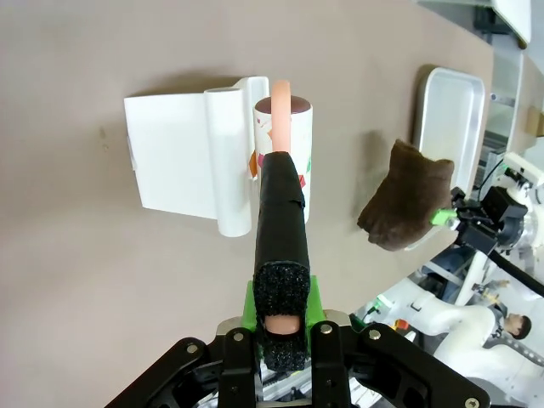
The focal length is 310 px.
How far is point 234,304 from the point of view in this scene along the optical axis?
40.2 cm

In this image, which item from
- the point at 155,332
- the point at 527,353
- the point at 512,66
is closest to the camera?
the point at 155,332

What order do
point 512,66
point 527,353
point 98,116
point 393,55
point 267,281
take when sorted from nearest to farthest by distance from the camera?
point 267,281
point 98,116
point 393,55
point 512,66
point 527,353

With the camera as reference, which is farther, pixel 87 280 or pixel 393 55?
pixel 393 55

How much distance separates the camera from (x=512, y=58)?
2.316 m

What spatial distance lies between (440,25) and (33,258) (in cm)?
68.1

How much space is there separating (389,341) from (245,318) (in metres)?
0.056

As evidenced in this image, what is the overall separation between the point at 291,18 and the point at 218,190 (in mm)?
206

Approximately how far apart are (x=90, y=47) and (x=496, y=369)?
1035 mm

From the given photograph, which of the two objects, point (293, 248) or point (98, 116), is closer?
point (293, 248)

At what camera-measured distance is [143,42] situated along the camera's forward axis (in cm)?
20.9

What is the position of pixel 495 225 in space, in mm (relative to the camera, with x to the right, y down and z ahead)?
(309, 8, 360)

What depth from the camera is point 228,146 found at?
19.8cm

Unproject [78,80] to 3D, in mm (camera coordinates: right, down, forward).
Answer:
(-159, -111, 191)

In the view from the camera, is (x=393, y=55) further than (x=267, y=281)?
Yes

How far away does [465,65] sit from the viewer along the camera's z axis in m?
0.522

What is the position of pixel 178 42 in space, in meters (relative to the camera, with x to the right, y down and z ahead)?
(-0.086, -0.154, 0.225)

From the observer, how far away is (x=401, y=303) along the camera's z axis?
850 mm

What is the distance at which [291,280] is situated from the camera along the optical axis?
10.5 cm

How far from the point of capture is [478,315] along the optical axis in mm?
754

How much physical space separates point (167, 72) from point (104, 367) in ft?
1.138

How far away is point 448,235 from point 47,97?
942mm

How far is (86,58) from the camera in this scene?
0.186 meters
